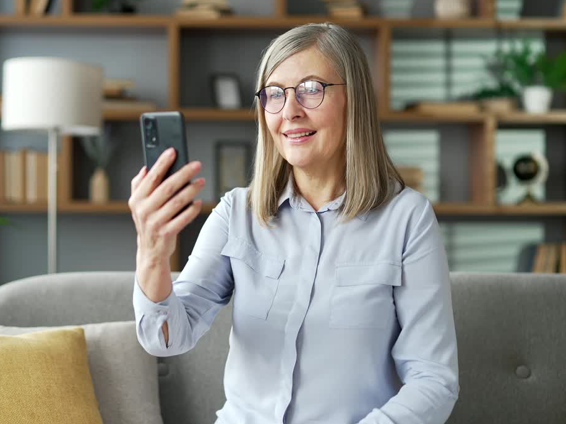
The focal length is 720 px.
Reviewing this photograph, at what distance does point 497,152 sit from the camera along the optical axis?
3802 mm

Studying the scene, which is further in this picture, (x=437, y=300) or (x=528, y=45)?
(x=528, y=45)

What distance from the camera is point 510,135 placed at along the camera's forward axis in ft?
12.6

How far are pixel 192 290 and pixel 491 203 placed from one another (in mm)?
2570

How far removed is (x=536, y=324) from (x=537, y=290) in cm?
9

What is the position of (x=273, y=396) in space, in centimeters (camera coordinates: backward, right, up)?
(-136, -2, -35)

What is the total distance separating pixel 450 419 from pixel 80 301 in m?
1.01

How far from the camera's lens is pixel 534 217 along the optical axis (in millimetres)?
3930

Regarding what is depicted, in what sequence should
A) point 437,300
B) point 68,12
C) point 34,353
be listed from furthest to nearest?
point 68,12
point 34,353
point 437,300

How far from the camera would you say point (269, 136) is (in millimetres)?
1463

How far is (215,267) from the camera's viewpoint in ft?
4.70

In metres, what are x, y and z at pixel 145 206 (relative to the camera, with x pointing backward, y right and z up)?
(-1.08, -0.21, 0.01)

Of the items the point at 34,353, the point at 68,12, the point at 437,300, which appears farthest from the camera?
the point at 68,12

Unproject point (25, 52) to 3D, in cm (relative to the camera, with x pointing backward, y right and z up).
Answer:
(-375, -135, 84)

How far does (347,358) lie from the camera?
133 centimetres

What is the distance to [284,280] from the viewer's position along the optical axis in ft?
4.57

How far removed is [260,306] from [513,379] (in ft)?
2.70

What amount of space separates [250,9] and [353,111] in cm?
259

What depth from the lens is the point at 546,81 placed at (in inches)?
147

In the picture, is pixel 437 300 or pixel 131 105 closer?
pixel 437 300

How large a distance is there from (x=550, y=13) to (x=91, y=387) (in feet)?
10.8

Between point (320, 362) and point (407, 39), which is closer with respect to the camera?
point (320, 362)

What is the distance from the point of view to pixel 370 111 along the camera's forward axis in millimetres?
1381
